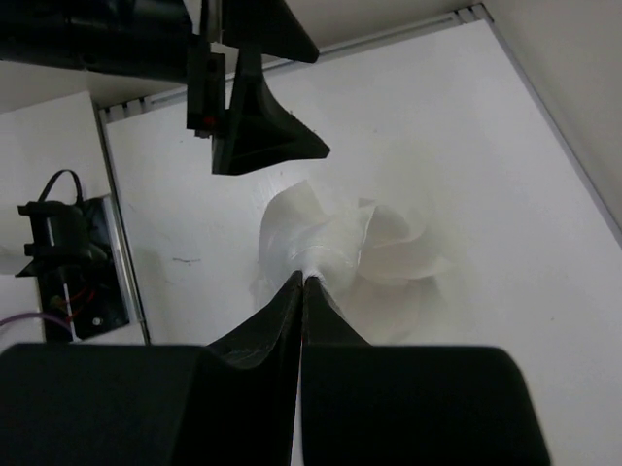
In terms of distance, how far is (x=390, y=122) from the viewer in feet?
2.08

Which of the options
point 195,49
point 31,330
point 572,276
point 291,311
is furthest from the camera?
point 572,276

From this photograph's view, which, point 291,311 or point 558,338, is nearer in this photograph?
point 291,311

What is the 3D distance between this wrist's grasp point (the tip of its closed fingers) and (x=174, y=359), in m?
0.12

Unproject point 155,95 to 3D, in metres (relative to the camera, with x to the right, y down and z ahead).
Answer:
(-0.283, -0.231, 0.650)

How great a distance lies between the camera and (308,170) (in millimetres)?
604

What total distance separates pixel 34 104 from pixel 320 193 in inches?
19.20

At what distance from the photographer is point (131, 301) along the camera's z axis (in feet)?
1.75

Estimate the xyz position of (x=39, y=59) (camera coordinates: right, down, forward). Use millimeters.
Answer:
(-150, -91, 201)

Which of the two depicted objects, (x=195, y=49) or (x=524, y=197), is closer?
(x=195, y=49)

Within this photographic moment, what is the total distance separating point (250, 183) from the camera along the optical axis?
0.59 m

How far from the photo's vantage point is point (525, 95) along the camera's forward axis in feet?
2.15

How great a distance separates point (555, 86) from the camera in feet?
2.08

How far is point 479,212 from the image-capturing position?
0.59m

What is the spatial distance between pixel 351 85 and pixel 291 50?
0.37m

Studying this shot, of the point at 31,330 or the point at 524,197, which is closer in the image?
the point at 31,330

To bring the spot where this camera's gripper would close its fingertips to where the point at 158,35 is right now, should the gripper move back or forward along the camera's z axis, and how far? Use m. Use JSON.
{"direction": "forward", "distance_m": 0.054}

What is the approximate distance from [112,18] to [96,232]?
0.44 meters

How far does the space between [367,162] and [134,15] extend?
0.45 meters

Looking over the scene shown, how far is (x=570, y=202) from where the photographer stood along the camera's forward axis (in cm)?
60.2

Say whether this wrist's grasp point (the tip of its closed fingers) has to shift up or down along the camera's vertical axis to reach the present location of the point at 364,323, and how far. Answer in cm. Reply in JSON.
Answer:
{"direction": "down", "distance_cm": 11.2}

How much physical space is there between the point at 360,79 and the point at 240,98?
517 millimetres

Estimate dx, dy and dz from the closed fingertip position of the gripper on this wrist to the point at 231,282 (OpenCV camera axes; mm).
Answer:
(-121, 55, 400)

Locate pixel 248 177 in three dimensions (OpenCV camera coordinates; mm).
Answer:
(-112, -83, 597)

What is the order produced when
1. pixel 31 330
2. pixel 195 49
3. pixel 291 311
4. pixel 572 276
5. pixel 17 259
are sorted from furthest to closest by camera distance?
pixel 572 276 → pixel 31 330 → pixel 17 259 → pixel 195 49 → pixel 291 311

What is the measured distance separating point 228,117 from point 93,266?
0.41 m

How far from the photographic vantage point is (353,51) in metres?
0.69
